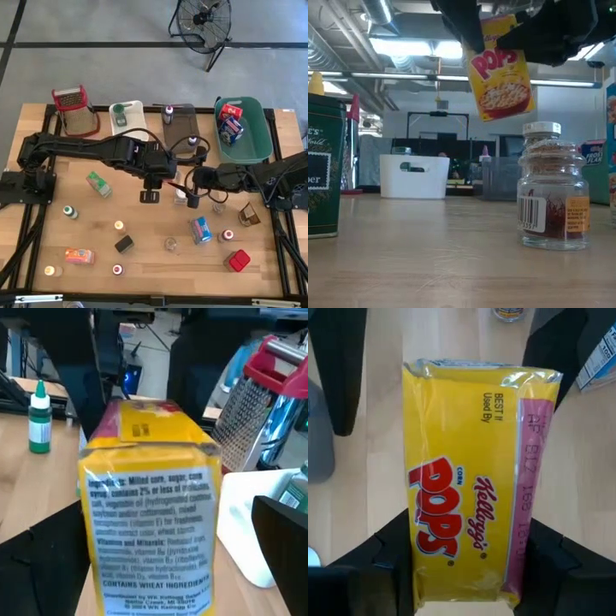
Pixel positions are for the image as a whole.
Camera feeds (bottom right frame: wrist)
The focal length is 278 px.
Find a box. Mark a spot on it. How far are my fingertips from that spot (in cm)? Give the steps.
Where the fingertips would meet: pixel (458, 513), depth ~ 11.0 cm
Box: pixel (471, 475), depth ~ 6.9 cm
Ahead = object depth - fingertip depth = 6.9 - 11.0 = -4.1 cm
Right of the fingertips ~ 0.0 cm
Down from the fingertips ~ -1.6 cm
Distance = sqrt(ahead**2 + right**2 + down**2) = sqrt((-4.1)**2 + 0.0**2 + (-1.6)**2) = 4.4 cm
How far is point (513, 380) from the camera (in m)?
0.07
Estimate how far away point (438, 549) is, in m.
0.07
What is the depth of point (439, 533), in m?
0.07
